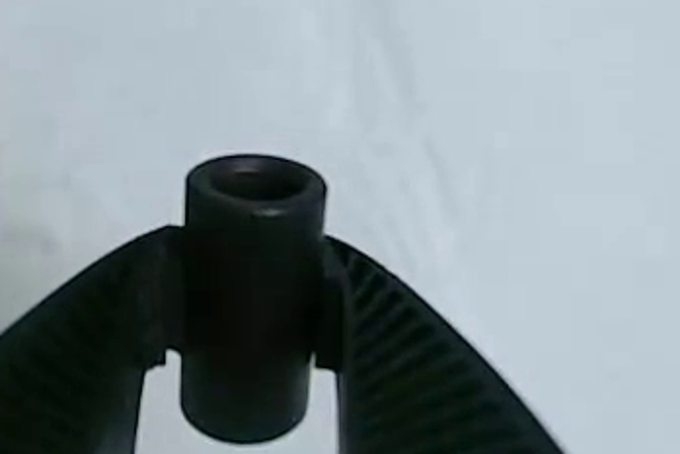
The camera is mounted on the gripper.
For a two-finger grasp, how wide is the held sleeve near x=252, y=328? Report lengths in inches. 0.8 in.
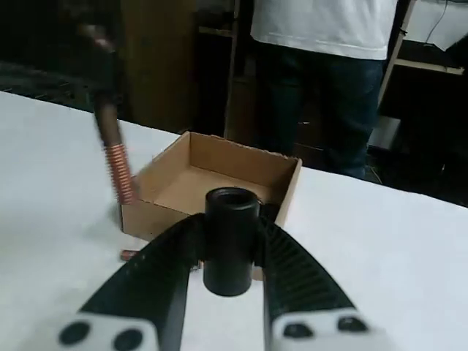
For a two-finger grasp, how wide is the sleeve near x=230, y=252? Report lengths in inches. 0.8 in.
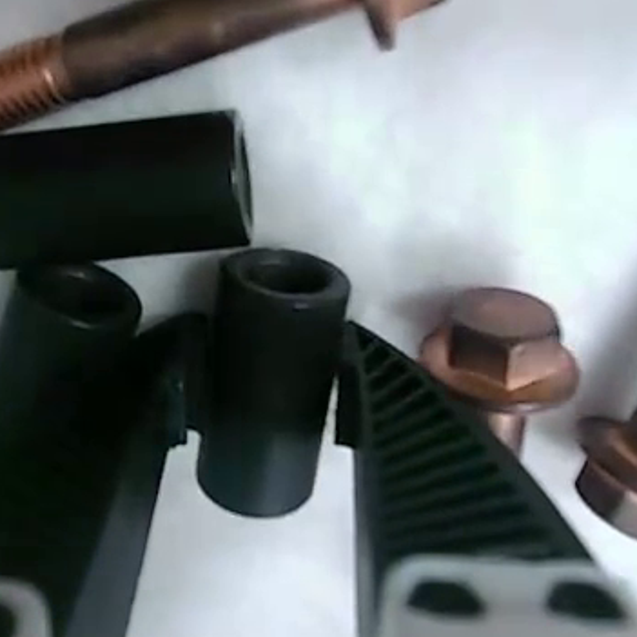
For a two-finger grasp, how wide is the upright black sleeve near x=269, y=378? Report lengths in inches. 0.8 in.
